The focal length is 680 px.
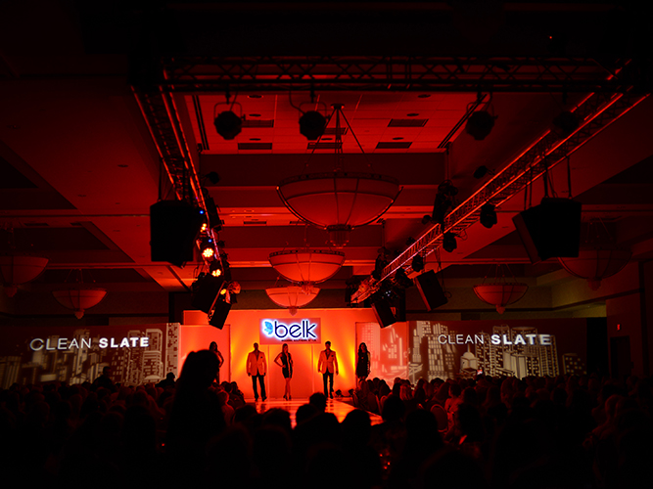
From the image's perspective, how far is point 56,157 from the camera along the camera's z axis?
7.29m

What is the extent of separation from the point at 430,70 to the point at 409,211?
221 inches

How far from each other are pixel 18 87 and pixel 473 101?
4495 millimetres

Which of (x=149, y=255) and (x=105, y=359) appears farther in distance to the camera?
(x=105, y=359)

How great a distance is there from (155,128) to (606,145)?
470 cm

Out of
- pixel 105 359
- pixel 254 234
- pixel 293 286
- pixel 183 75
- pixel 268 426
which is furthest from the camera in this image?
pixel 105 359

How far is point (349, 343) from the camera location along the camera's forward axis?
21586 millimetres

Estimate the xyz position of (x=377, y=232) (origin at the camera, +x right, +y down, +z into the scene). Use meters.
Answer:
(1.11, -0.27, 14.77)

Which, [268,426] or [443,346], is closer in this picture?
[268,426]

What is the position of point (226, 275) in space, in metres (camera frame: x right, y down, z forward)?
(-2.14, 0.66, 14.52)

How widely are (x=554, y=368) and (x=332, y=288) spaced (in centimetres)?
751

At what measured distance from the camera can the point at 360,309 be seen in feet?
71.3

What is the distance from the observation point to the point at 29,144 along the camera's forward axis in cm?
680

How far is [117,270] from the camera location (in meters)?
20.1

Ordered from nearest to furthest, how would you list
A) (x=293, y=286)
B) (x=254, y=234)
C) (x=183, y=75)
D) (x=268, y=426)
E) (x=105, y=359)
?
(x=268, y=426) → (x=183, y=75) → (x=254, y=234) → (x=293, y=286) → (x=105, y=359)

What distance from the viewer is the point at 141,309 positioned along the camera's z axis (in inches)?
914

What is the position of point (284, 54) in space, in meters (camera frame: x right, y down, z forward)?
(-0.31, -1.41, 4.99)

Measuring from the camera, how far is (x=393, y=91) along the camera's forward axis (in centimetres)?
510

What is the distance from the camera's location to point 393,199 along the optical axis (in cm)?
710

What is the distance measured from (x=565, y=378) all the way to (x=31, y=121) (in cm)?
1045

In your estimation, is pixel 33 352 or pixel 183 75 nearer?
pixel 183 75

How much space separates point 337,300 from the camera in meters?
23.0

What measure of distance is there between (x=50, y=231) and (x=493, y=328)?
12.2 m
